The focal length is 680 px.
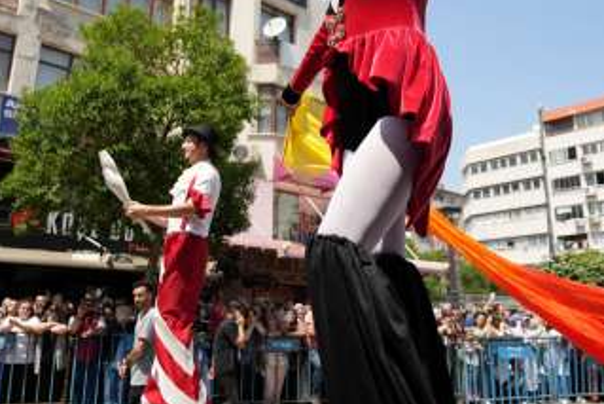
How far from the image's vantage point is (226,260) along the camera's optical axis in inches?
817

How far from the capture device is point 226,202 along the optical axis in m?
17.5

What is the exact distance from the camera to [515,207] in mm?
74566

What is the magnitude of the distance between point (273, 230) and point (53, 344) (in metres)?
13.8

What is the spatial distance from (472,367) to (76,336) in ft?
23.1

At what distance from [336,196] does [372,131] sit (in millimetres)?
228

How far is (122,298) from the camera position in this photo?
2113cm

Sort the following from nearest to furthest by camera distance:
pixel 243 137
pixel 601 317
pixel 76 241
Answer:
pixel 601 317
pixel 76 241
pixel 243 137

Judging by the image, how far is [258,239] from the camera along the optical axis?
22.9m

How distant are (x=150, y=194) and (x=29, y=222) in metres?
3.79

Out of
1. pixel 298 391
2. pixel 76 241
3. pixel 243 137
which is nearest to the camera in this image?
pixel 298 391

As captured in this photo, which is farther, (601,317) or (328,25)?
(601,317)

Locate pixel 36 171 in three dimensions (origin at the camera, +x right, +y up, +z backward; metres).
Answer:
(-6.11, 0.73, -15.61)

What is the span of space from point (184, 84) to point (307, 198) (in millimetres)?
9539

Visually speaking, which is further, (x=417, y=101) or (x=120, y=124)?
(x=120, y=124)

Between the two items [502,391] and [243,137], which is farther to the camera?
[243,137]

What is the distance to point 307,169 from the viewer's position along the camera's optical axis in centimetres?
353

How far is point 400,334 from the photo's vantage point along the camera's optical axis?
1.57 meters

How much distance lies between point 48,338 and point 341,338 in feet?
32.7

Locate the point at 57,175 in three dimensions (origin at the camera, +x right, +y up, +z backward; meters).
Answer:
(-5.61, 0.64, -15.55)

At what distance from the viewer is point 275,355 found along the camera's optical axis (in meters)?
11.6

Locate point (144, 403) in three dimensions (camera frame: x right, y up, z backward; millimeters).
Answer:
(-915, -1159, -4018)

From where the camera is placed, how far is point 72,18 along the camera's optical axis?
72.3 feet
